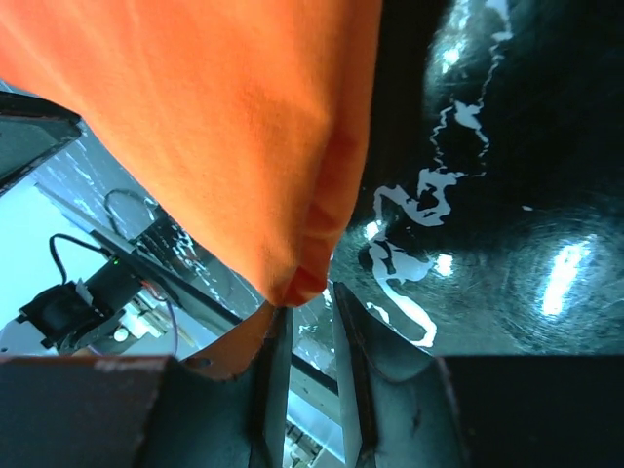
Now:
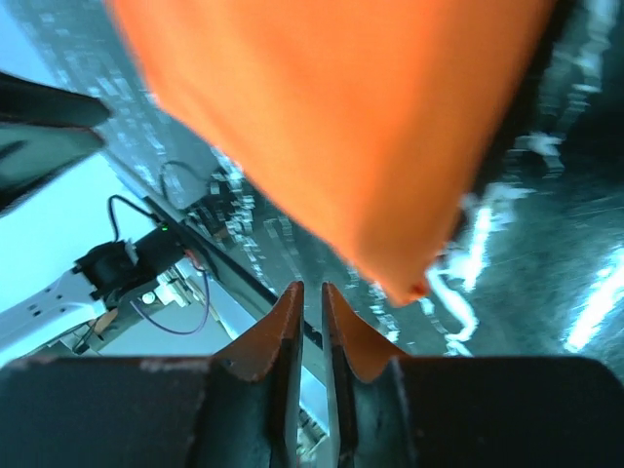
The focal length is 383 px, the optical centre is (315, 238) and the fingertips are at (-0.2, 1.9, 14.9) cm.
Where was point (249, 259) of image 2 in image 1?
[204, 283]
